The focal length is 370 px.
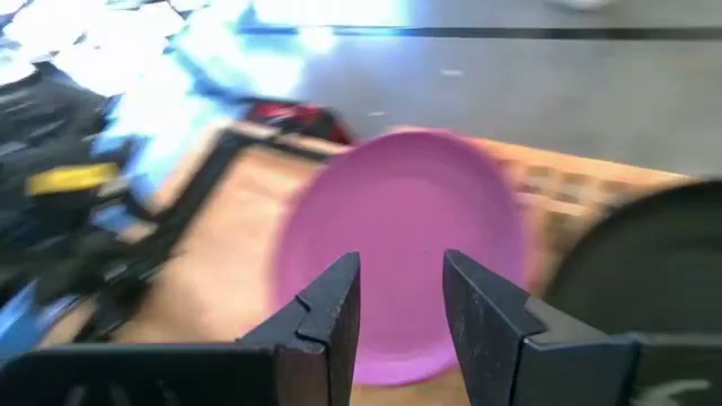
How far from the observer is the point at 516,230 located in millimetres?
230

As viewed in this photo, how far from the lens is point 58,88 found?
0.94m

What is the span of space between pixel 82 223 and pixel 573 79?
1.77 m

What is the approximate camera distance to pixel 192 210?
73.0 cm

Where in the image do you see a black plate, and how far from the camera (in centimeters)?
(661,271), 21.5 centimeters

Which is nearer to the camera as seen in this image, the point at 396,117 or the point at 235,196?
the point at 235,196

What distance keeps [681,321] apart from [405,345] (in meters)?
0.16

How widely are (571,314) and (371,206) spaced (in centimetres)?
16.1

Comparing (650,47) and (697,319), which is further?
(650,47)

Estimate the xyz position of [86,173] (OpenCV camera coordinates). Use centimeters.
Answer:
(-23.8, -2.6, 30.5)

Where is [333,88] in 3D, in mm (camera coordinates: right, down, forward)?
(-213, -704, 2222)

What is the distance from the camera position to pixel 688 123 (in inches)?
50.20

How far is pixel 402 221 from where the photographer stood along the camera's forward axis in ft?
0.94

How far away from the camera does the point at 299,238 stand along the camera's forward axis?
0.31m

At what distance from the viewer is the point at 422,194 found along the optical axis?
0.956 ft

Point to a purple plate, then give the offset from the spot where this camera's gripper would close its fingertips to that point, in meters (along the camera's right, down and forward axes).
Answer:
(402, 214), offset (0.016, -0.010, 0.182)

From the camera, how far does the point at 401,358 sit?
0.769 feet

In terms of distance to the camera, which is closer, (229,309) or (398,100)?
(229,309)

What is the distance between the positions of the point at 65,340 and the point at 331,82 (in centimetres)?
190.9
